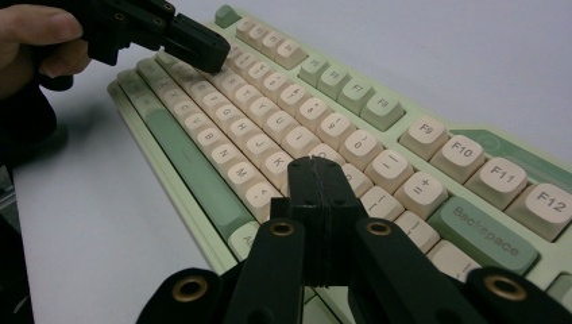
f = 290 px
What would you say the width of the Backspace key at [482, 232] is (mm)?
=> That'd be about 17 millimeters.
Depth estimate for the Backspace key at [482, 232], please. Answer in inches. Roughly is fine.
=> It's about 5 inches away.
